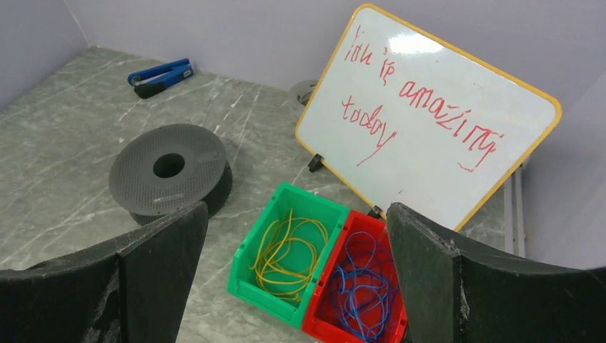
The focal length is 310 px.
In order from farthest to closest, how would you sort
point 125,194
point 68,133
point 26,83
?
point 26,83, point 68,133, point 125,194

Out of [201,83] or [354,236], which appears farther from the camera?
[201,83]

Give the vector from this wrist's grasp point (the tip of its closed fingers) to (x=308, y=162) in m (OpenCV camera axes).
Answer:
(0.005, -0.034, 0.482)

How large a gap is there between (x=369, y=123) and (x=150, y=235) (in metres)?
0.47

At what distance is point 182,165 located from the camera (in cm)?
56.9

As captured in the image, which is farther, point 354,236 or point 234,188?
point 234,188

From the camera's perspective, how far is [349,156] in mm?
565

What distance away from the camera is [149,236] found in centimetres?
9.8

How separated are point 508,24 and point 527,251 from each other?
1.293 feet

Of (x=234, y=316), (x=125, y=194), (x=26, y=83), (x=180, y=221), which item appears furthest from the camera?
(x=26, y=83)

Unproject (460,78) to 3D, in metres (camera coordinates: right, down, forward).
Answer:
(0.217, -0.130, 0.441)

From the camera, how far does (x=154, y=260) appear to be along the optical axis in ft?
0.32

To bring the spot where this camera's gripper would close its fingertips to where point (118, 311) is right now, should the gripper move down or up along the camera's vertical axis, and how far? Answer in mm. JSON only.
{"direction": "down", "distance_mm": 18}

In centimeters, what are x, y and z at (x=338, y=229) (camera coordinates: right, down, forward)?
(4.4, 8.8, 45.9)

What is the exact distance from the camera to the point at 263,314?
0.46 m

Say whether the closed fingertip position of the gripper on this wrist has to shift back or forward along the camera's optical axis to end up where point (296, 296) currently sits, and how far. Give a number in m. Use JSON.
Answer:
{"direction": "forward", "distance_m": 0.320}

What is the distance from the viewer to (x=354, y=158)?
55.9 cm

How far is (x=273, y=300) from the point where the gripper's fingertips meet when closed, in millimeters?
330

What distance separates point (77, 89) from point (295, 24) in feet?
1.89

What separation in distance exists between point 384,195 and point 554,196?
29.2cm

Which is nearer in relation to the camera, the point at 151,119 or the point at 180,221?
the point at 180,221

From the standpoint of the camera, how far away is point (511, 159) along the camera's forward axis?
0.41 m

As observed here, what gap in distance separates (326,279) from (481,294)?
368mm

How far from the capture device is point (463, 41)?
0.55 meters

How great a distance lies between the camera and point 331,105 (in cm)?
57.8

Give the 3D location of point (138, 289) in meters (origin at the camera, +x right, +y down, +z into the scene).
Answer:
(-0.049, 0.034, 0.089)

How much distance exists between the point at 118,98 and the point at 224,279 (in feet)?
1.76
